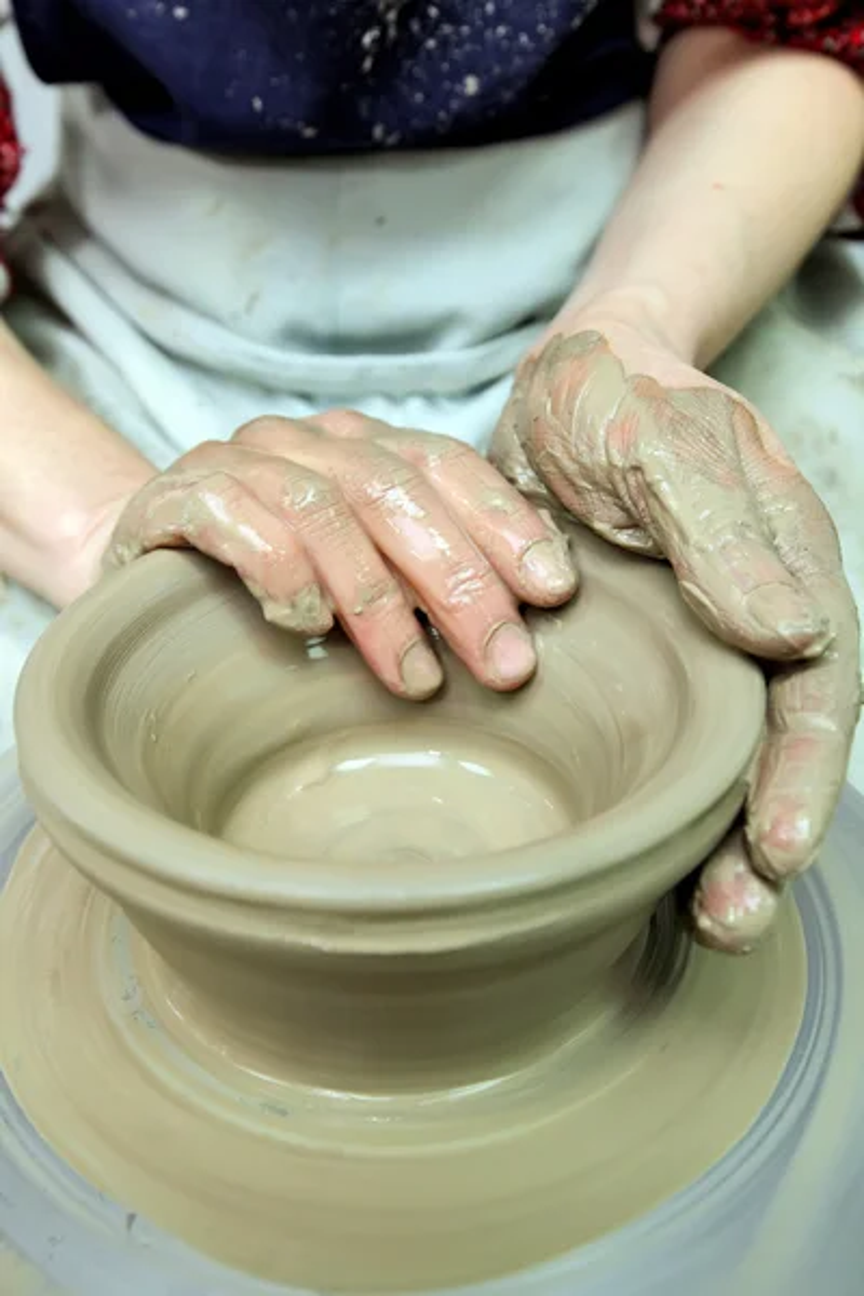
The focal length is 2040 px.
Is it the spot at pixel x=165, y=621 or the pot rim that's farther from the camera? the spot at pixel x=165, y=621
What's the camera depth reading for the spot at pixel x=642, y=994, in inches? 24.5 in
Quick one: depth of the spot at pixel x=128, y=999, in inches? 24.5 in
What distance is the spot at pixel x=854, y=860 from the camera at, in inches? 26.8 in
